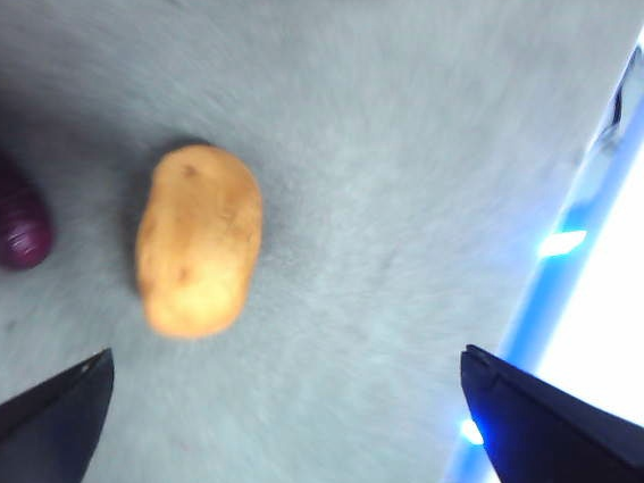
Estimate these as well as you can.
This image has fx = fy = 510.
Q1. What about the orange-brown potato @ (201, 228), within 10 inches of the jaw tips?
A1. Yes

